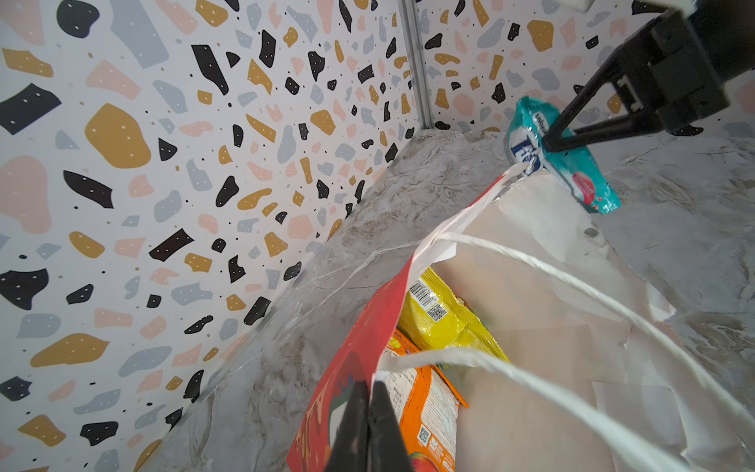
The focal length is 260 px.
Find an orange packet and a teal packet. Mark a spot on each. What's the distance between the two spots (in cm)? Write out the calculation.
Orange packet: at (426, 399), depth ≈ 24.2 cm
Teal packet: at (572, 166), depth ≈ 25.2 cm
Gap across the image ≈ 24.8 cm
Depth gap = 25.2 − 24.2 = 1.0 cm
Straight-line distance = √(gap across the image² + depth gap²) = √(24.8² + 1.0²) = 24.8 cm
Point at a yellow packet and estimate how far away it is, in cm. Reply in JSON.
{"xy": [439, 323], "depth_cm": 24.9}
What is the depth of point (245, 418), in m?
0.394
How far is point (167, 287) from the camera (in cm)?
39.3
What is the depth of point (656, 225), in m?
0.376
